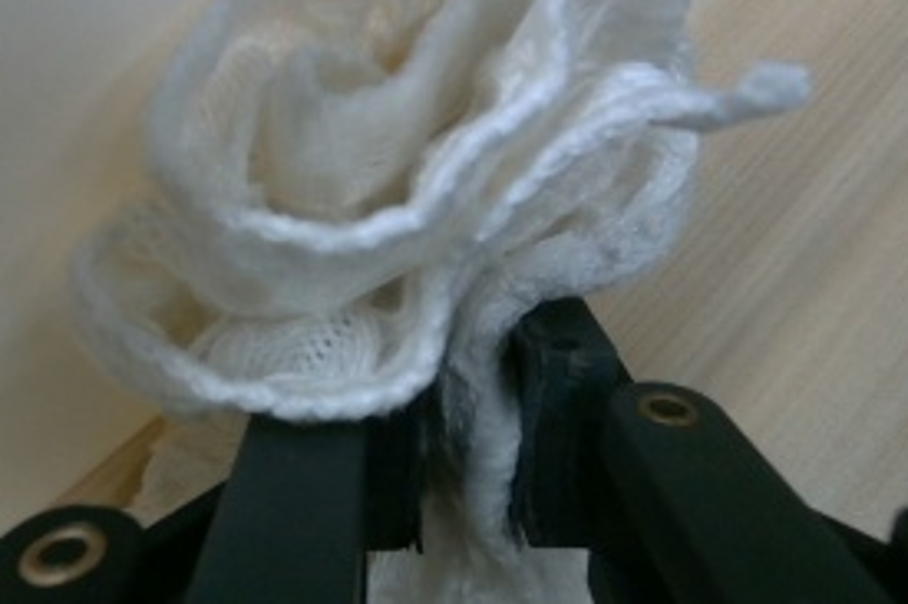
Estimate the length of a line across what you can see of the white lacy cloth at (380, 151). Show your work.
Actual size ≈ 6.4 cm
Edges: (167, 69), (653, 257)
Size in the image = √((653 − 167)² + (257 − 69)²) = 521 px
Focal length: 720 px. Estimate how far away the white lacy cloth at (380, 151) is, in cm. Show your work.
Distance from the camera = focal length × actual size / size in the image = 720 × 6.4 / 521 = 8.8 cm
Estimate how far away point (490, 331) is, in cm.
8.4
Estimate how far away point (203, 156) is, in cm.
8.4
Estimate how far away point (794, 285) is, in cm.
14.3
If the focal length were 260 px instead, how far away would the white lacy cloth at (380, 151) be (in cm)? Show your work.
Distance from the camera = focal length × actual size / size in the image = 260 × 6.4 / 521 = 3.2 cm
